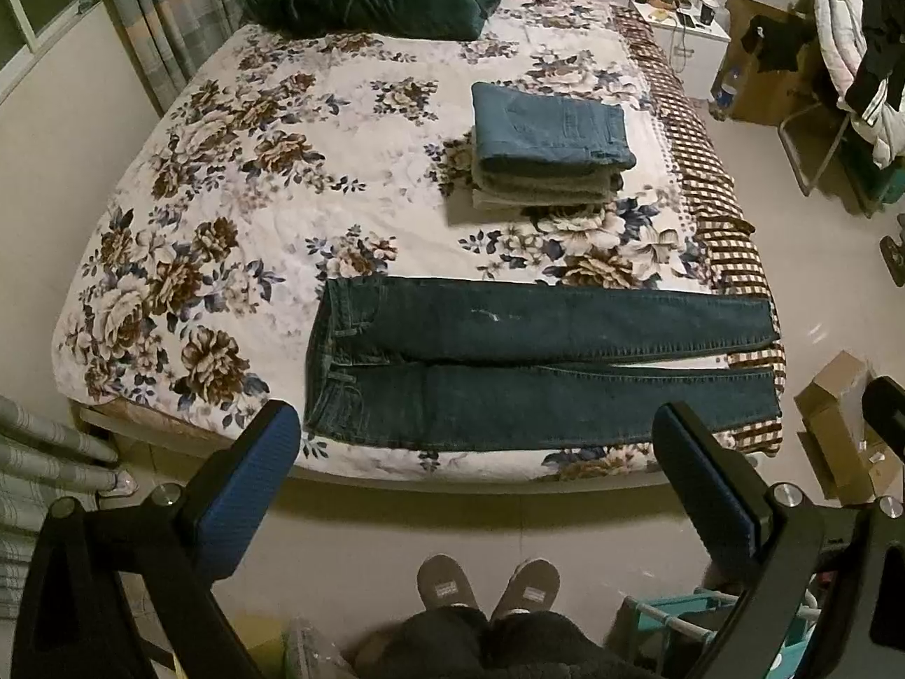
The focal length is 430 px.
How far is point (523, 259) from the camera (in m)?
0.838
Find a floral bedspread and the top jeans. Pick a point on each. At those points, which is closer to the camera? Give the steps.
Floral bedspread: pixel (301, 163), depth ~ 98.6 cm
Top jeans: pixel (409, 362), depth ~ 75.0 cm
Compare the depths: 75.0 < 98.6
Closer to the camera: top jeans
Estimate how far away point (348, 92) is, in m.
1.133
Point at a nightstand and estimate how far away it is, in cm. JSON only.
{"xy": [693, 50], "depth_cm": 158.7}
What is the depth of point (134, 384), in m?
0.702
